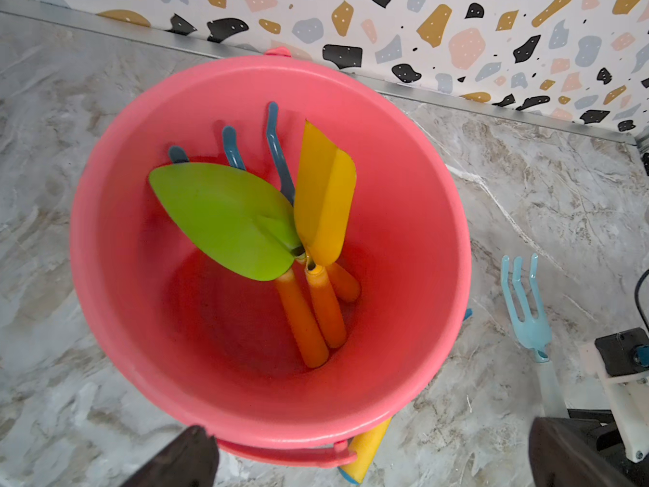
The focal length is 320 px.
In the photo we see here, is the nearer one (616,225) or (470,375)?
(470,375)

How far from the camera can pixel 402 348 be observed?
202 mm

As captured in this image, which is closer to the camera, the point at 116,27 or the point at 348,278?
the point at 348,278

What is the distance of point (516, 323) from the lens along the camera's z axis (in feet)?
1.223

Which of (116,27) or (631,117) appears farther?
(631,117)

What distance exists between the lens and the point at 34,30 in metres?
0.382

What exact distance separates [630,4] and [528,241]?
30.7 centimetres

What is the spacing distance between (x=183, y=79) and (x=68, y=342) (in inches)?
9.21

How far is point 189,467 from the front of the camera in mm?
86

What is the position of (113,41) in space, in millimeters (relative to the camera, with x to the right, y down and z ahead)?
(-221, -203, 396)

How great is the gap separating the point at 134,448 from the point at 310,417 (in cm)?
20.5

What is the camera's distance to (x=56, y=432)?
10.98 inches

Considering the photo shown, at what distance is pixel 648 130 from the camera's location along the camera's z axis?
572mm

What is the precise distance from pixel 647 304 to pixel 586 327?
0.506ft

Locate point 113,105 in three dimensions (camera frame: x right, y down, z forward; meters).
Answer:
(-0.210, -0.131, 0.373)

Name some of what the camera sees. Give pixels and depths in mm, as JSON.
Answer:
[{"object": "dark-blue rake", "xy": [277, 149], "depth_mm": 249}, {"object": "pink bucket", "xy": [395, 255], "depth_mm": 273}, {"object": "green spade", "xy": [226, 220], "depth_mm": 219}, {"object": "yellow shovel", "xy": [324, 195], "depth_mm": 210}]

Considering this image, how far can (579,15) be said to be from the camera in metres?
0.386

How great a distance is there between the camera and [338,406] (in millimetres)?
172
